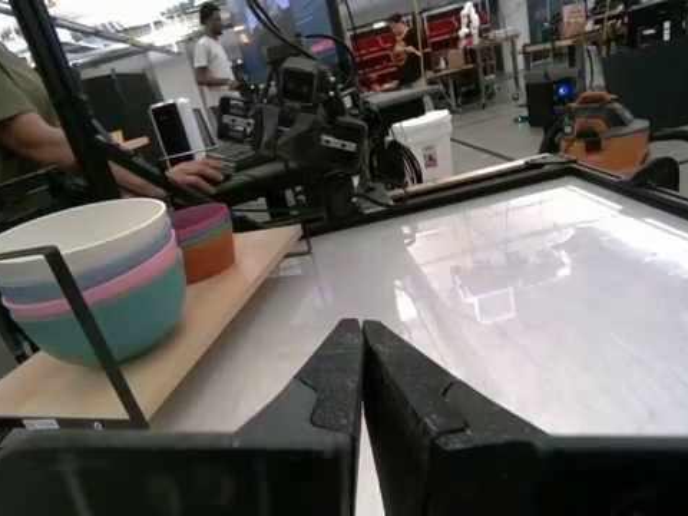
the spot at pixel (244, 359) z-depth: 44.5 cm
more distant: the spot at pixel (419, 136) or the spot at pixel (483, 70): the spot at pixel (483, 70)
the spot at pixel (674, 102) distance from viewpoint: 357.4 cm
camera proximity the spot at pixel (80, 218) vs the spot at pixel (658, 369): the spot at pixel (658, 369)
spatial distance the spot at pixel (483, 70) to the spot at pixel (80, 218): 532.1 cm
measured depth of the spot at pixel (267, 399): 38.2 cm
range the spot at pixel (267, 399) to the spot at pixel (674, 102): 425.3 cm
